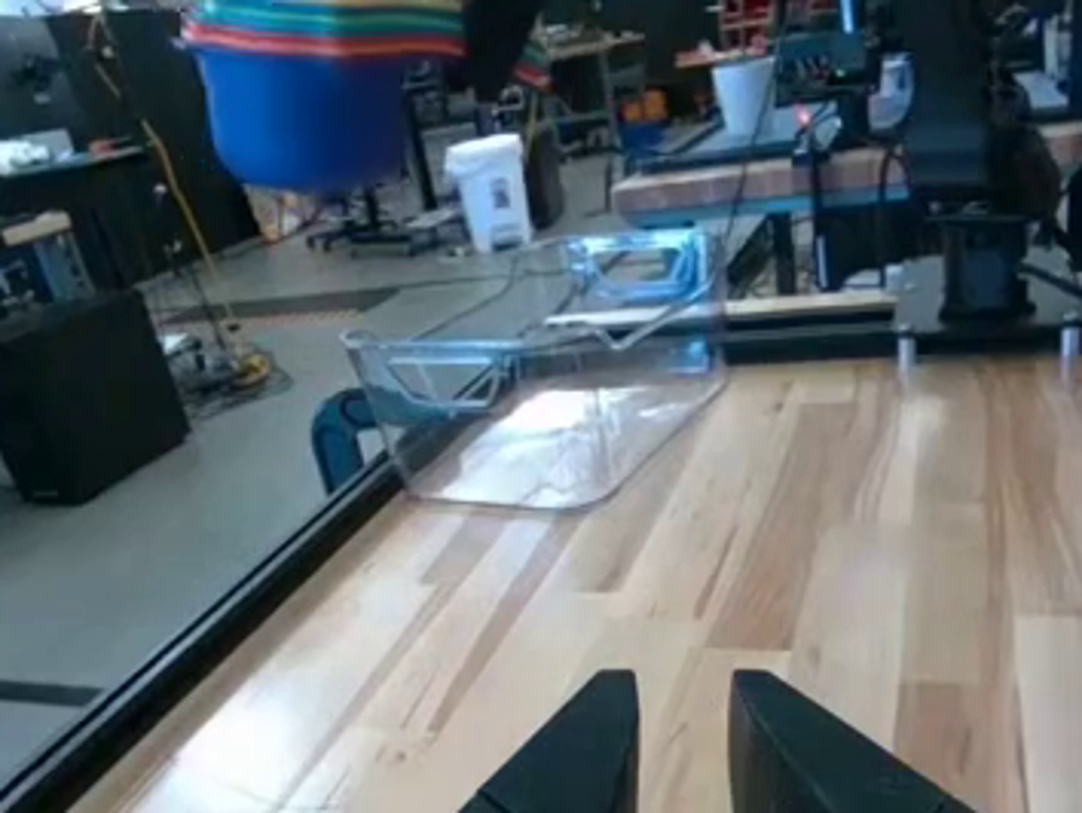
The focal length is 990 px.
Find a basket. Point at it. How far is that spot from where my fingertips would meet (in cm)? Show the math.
Where the fingertips would meet: at (694, 719), depth ≈ 11.0 cm
Basket: at (530, 398), depth ≈ 56.2 cm
Forward = object depth − fingertip depth = 56.2 − 11.0 = 45.2 cm
Right of the fingertips ≈ -5.1 cm
Down from the fingertips ≈ -10.2 cm
Straight-line distance = √(forward² + right² + down²) = √(45.2² + (-5.1)² + (-10.2)²) = 46.6 cm
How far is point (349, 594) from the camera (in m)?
0.528
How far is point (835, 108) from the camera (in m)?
1.809
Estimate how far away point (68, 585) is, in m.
2.706
